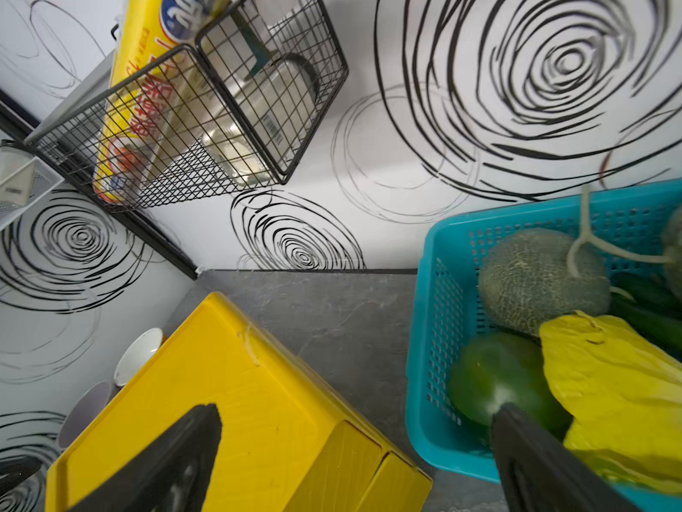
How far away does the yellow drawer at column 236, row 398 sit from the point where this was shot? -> Roughly 20.4 centimetres
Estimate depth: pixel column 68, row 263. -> Roughly 67.8 centimetres
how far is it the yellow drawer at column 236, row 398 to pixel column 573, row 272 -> Roughly 28.5 centimetres
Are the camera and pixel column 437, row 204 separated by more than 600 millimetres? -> No
